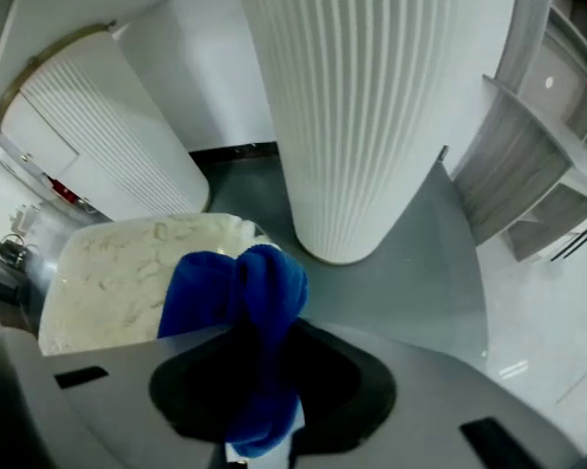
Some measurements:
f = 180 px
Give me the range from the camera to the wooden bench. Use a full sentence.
I don't see any wooden bench in this image.
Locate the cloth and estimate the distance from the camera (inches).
(239,286), 3.7 inches
